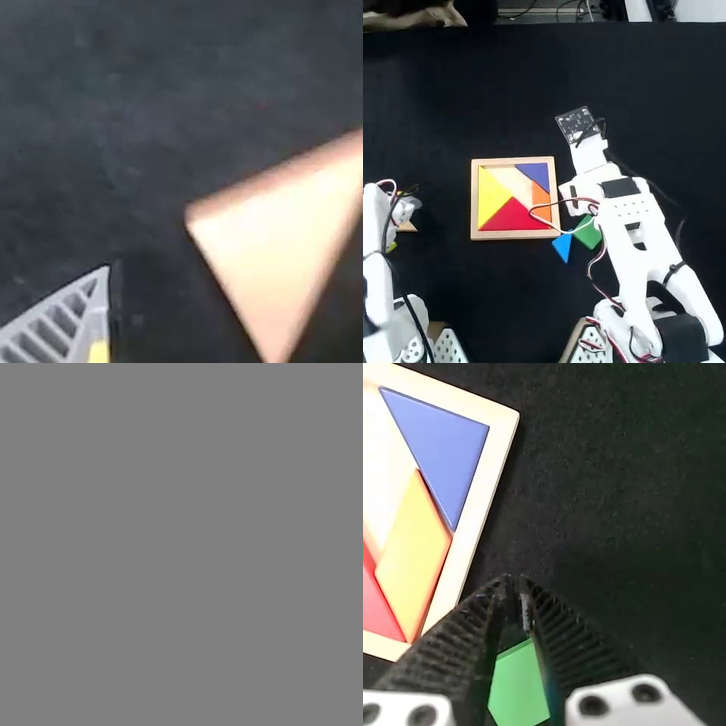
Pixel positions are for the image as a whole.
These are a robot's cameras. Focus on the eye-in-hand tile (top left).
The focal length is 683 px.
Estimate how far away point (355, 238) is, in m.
0.13
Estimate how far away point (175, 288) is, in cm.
13.1
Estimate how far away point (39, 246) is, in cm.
12.6
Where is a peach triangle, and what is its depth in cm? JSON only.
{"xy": [288, 237], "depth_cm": 12.1}
